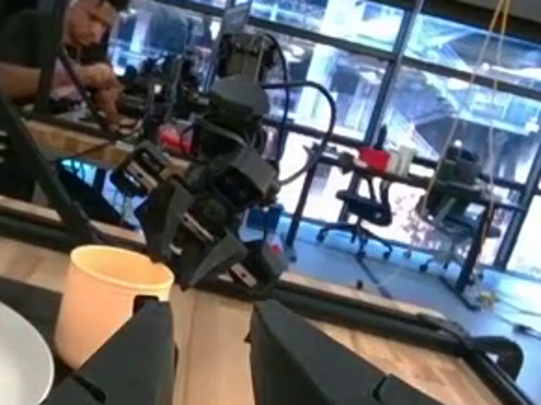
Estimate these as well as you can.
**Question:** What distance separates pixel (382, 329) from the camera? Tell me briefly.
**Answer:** Estimated at 0.79 m.

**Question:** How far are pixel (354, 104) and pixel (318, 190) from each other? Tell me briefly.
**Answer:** Looks like 0.67 m.

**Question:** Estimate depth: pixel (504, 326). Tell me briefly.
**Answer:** The depth is 3.85 m.

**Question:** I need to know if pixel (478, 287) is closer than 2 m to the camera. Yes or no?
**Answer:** No.

